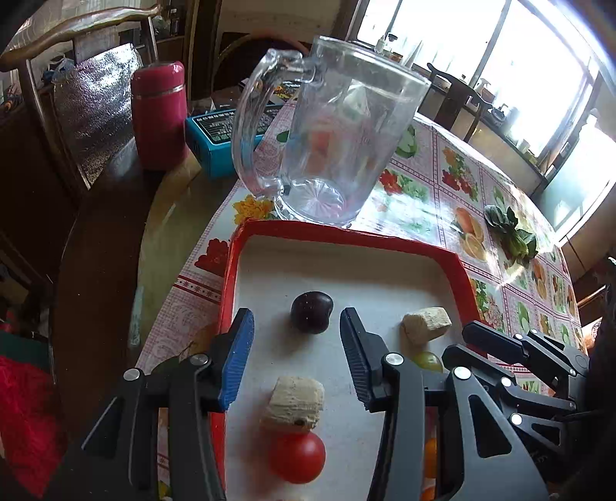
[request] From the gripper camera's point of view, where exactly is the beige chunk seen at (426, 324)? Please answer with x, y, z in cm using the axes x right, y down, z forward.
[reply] (9.5, 5.2, 14.7)
